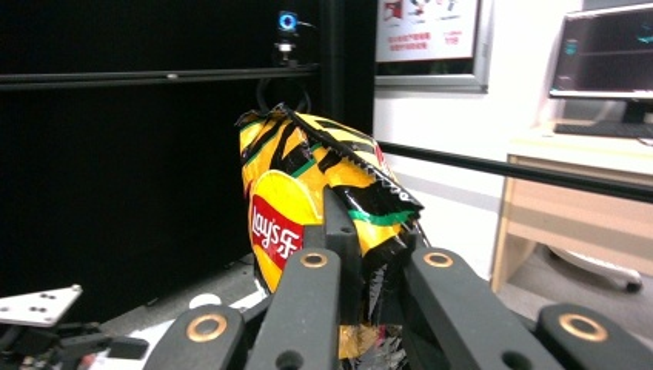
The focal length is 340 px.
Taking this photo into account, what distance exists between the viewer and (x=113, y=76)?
101.6cm

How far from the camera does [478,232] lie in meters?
1.483

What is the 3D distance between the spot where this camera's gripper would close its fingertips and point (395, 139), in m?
1.611

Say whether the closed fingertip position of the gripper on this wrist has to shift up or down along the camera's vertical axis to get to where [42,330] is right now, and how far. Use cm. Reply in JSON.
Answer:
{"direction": "down", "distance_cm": 13.2}

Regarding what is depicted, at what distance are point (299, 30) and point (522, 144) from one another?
1019 mm

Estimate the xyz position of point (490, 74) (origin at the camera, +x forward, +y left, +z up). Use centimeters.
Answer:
(129.0, -64.3, 43.1)

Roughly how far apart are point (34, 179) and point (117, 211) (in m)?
0.249

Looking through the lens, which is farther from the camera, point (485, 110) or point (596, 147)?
point (485, 110)

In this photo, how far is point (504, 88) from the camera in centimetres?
128.3

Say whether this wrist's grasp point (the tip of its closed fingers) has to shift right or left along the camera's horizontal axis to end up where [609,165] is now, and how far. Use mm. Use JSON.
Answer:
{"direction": "right", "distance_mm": 914}

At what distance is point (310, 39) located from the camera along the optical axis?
1475 millimetres

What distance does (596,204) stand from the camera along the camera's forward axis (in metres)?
1.171

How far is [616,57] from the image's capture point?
1283 millimetres

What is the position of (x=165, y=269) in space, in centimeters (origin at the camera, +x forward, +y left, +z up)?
(133.1, 63.8, -33.2)

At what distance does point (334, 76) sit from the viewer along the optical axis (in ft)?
4.890

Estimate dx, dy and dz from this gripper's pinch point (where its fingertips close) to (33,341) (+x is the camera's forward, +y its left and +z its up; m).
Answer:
(0.198, 0.282, -0.137)

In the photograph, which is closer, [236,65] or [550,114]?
[236,65]

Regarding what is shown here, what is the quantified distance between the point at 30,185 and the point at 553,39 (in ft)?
6.459

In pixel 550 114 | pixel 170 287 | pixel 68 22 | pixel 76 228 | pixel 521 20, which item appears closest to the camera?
pixel 68 22

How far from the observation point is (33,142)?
3.165 ft

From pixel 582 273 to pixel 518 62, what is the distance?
110.2 centimetres

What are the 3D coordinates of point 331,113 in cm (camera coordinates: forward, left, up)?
(153.4, -3.1, 33.3)

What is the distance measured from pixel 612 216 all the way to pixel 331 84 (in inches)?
46.09

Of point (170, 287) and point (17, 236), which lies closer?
point (17, 236)

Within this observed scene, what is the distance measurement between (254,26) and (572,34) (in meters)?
1.292

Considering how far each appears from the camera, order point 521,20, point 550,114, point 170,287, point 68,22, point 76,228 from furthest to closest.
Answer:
point 550,114
point 170,287
point 521,20
point 76,228
point 68,22

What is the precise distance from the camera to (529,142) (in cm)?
125.7
